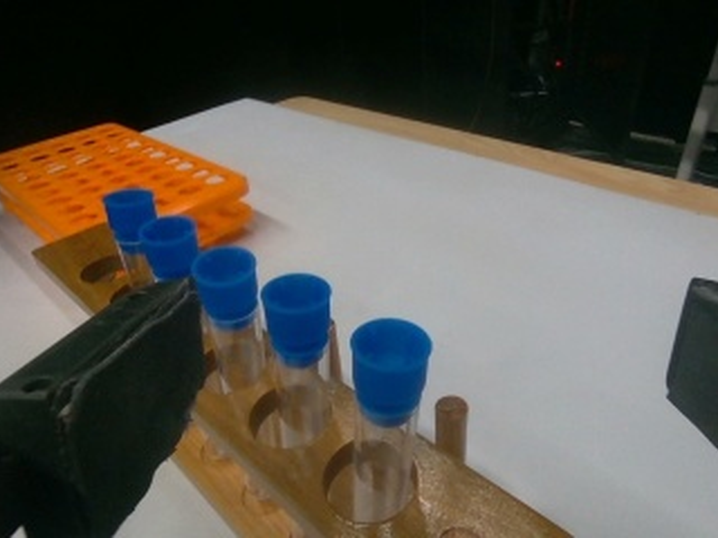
Sliding the camera sideways to get the orange rack located at <54, 175> out of the shot quickest, which way should it move, right or left?
right
Compared with panning right, does panning the camera left carry less or more chance of the orange rack located at <54, 175> blocking the middle of the view?
more
